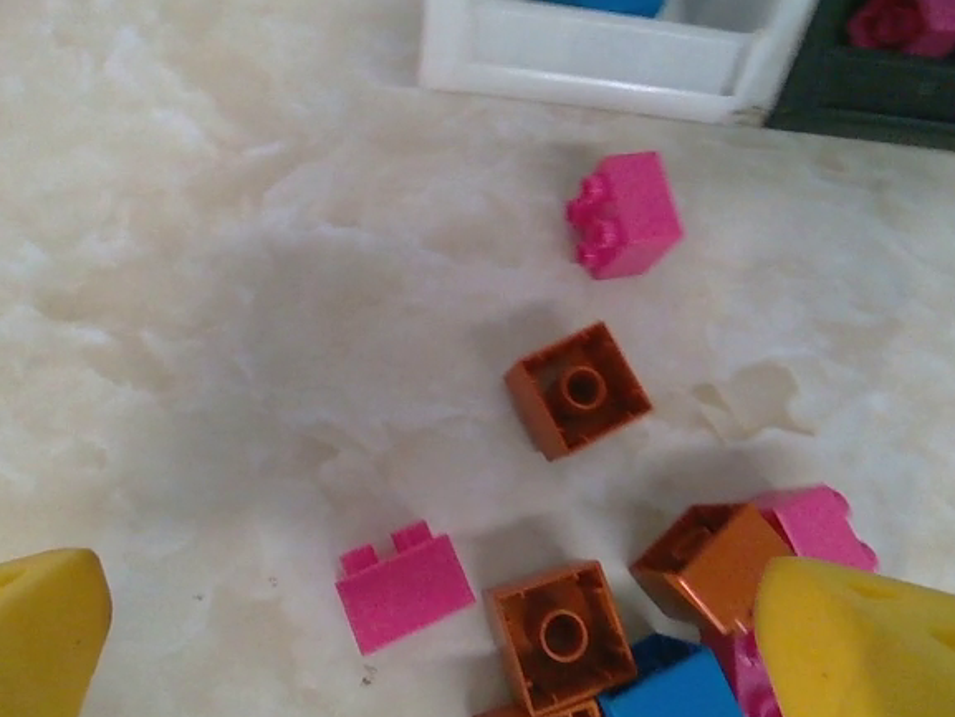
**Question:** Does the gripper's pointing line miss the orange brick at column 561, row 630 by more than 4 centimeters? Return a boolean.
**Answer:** True

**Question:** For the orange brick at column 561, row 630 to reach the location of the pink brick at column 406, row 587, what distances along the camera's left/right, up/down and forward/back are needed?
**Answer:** Left: 4.3 centimeters / up: 1.6 centimeters / back: 1.0 centimeters

